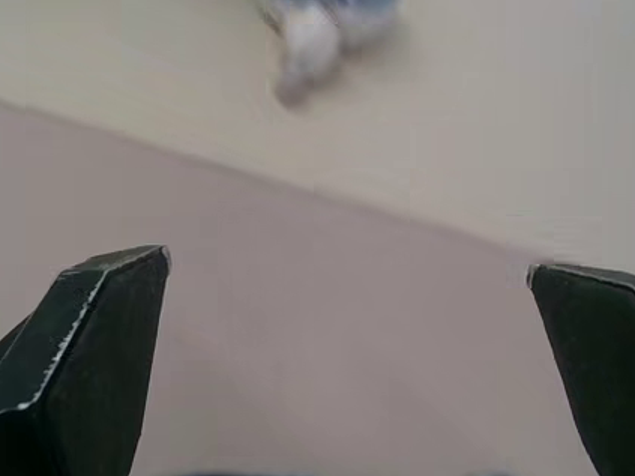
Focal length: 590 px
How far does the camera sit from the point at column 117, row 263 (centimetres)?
Approx. 8.0 cm.
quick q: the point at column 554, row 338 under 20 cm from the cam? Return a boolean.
True
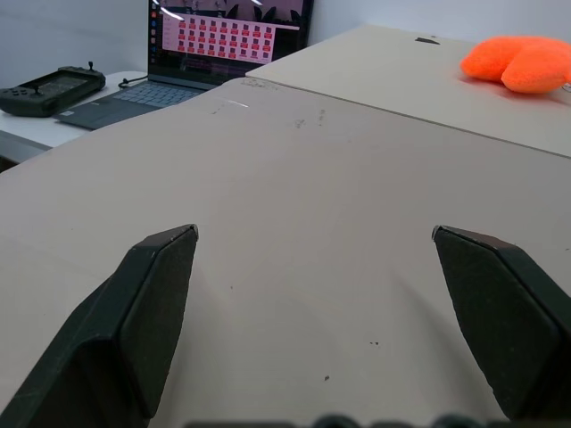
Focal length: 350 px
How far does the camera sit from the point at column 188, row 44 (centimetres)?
Approx. 71.5 cm.
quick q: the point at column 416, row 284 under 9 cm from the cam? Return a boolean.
False
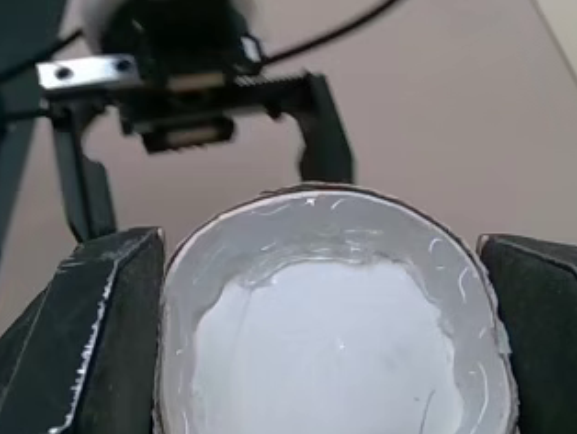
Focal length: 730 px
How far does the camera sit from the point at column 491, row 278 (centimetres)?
Approx. 10.3 cm.
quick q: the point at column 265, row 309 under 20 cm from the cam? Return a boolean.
True
